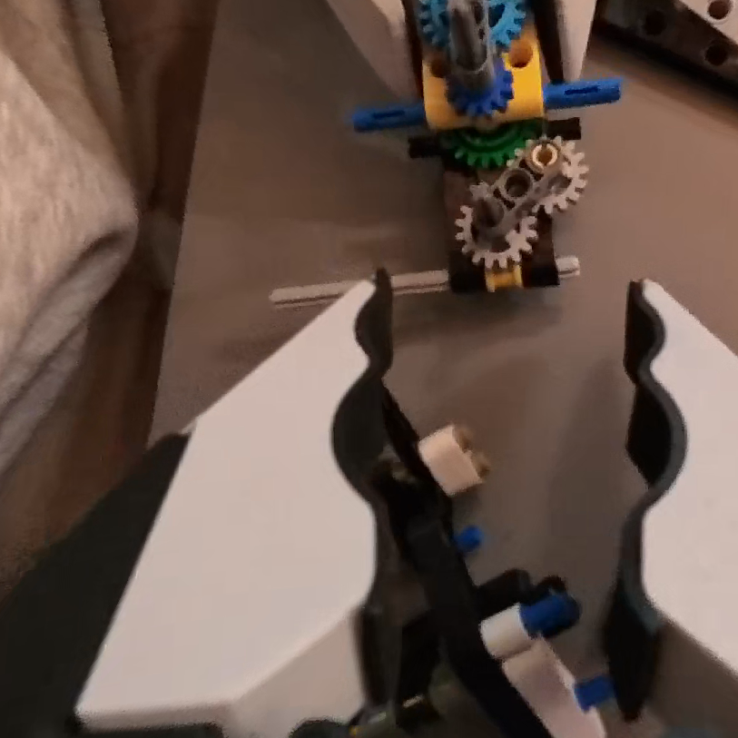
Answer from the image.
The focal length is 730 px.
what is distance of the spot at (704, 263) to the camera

6 in.

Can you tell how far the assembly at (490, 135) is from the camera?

6 in.

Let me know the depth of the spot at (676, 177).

6 in.

